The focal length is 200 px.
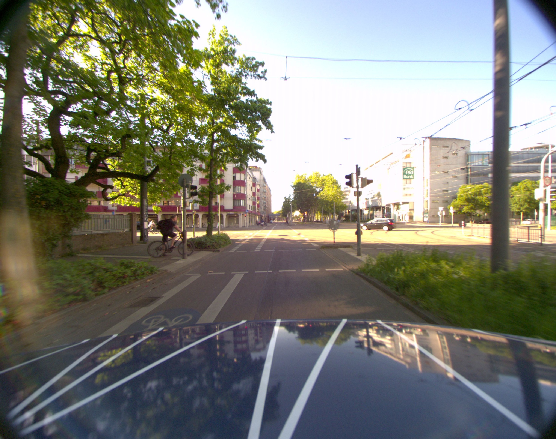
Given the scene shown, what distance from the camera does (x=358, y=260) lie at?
24.2 feet

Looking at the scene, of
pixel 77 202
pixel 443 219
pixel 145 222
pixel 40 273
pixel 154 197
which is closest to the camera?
pixel 40 273

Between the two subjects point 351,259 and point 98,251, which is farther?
point 98,251

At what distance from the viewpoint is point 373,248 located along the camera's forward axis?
1040 cm

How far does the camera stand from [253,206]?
6105cm

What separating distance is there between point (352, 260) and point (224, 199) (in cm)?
3751

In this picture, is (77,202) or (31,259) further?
(77,202)

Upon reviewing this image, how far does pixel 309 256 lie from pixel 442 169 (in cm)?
6915

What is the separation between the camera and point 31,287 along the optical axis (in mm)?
3454

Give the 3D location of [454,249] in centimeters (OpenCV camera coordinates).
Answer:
(899, 144, 1004)

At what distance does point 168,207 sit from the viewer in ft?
128

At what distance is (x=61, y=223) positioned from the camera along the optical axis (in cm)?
707

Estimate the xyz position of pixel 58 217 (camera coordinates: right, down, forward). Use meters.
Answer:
(-7.87, -0.14, 6.96)

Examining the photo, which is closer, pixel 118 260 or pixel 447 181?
pixel 118 260

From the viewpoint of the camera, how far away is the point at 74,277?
4133mm

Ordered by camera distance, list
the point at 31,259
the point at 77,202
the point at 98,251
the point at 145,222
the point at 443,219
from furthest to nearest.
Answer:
the point at 443,219
the point at 145,222
the point at 98,251
the point at 77,202
the point at 31,259

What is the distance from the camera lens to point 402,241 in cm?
1381

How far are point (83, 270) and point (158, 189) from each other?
28.0 ft

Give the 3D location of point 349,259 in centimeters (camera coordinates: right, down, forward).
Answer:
(277, 150, 767)

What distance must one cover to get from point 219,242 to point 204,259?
8.94 feet

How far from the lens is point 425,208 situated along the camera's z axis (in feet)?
194

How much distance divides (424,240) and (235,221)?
38799mm

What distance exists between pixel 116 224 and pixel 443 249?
17174 millimetres
